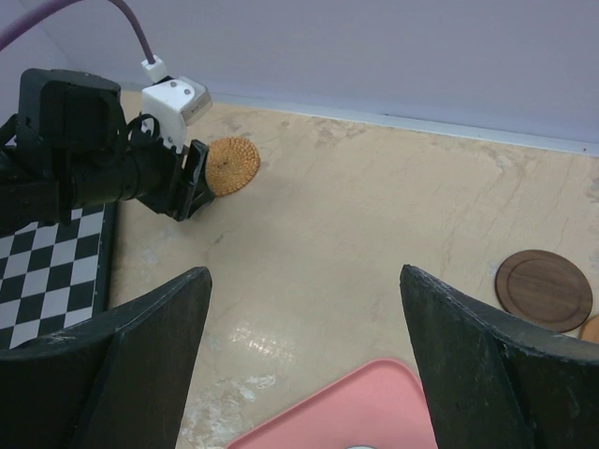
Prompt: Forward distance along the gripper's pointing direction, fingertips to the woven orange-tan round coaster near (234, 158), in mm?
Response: 349

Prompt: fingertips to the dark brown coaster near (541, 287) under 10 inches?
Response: no

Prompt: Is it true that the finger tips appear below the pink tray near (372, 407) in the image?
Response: no

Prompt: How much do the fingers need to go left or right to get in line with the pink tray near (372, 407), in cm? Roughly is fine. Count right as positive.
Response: +7

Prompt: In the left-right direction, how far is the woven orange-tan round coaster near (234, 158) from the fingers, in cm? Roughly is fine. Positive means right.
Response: -11

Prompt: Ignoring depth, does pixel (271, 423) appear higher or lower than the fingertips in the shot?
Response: lower

